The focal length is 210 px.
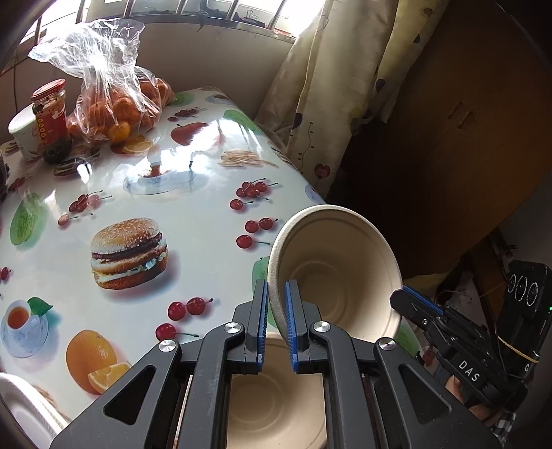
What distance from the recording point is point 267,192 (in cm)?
31.1

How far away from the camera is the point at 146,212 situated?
22.6 centimetres

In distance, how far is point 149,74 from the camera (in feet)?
0.90

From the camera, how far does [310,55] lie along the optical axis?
1.139ft

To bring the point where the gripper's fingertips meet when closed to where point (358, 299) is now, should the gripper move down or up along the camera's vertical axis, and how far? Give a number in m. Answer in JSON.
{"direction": "down", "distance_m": 0.028}

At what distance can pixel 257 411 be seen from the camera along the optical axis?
0.483 feet

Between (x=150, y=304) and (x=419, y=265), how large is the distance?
0.97 metres

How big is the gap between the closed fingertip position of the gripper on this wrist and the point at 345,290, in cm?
9.2

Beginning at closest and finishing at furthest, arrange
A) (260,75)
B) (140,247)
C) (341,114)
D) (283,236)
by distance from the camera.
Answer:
1. (283,236)
2. (140,247)
3. (341,114)
4. (260,75)

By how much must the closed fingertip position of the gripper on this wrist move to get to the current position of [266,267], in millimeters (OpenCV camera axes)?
(-9, 7, 116)

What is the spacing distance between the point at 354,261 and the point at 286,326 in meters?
0.10

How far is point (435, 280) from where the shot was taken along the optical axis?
719 millimetres

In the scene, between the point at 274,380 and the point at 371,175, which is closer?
the point at 274,380

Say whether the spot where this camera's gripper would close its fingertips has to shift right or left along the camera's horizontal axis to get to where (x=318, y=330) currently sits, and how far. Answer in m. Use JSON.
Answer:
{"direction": "right", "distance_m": 0.017}

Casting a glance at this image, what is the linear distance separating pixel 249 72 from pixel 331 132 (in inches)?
13.06

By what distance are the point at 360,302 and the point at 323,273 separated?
4.5 centimetres

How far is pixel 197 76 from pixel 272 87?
24.2cm

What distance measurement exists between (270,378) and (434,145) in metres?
0.89

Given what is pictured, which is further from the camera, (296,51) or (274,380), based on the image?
(296,51)

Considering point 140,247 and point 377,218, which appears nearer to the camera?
point 140,247

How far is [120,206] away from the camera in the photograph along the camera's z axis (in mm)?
215

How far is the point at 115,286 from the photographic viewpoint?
0.544ft

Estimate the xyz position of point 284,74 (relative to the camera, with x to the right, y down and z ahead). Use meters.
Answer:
(0.029, -0.480, 0.518)

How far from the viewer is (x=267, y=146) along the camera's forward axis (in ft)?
1.23

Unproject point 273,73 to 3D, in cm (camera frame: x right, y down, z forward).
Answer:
(-0.4, -51.5, 55.1)

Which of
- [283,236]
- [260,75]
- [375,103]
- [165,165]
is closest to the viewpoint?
[283,236]

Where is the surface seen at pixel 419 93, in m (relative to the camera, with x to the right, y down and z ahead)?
(0.581, -0.554, 0.564)
